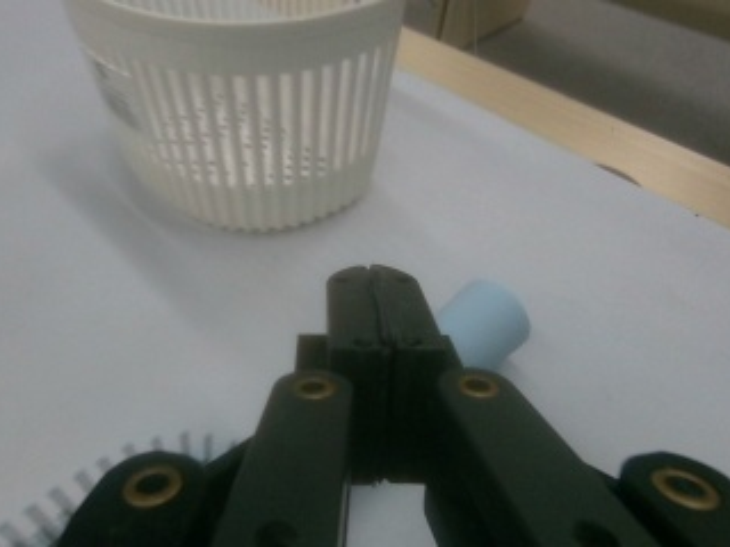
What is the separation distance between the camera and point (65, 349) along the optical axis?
18.7 cm

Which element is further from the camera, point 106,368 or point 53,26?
point 53,26

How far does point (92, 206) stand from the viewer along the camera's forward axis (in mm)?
240

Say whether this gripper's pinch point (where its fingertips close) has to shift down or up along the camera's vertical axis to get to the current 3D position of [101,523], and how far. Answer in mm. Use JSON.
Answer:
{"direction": "down", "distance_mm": 19}

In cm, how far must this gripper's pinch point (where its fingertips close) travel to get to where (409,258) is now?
12.7

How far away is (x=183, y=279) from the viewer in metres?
0.216

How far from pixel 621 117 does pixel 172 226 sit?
5.789 feet

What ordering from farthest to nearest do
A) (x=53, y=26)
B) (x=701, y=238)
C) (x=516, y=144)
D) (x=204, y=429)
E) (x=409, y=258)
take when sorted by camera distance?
(x=53, y=26) → (x=516, y=144) → (x=701, y=238) → (x=409, y=258) → (x=204, y=429)

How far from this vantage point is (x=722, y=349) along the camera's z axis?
8.71 inches

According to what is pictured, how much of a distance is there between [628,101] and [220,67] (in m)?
1.888

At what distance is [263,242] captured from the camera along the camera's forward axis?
235 mm

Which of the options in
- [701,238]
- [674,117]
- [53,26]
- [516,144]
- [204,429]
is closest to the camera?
[204,429]

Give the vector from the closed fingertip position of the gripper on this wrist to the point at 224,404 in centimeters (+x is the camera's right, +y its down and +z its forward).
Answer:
(-5.1, 4.2, 6.7)

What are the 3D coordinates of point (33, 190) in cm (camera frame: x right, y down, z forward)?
(-17.4, -4.4, 24.5)

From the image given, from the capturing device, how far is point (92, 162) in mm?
262

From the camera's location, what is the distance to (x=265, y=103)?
0.599 ft

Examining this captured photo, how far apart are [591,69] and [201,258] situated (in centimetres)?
199.6

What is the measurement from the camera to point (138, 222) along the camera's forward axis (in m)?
0.236

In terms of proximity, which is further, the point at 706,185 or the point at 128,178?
the point at 706,185

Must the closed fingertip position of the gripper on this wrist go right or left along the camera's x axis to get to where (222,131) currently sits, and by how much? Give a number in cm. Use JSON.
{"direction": "left", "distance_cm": 5.5}

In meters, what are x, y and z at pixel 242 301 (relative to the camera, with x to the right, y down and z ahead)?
(-0.053, 0.012, 0.211)

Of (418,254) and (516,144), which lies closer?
(418,254)

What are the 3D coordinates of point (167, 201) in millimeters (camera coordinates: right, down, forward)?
(-99, -36, 240)

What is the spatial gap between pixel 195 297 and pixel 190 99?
0.082 meters

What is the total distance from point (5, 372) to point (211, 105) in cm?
12.9

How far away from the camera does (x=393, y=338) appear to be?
8.1cm
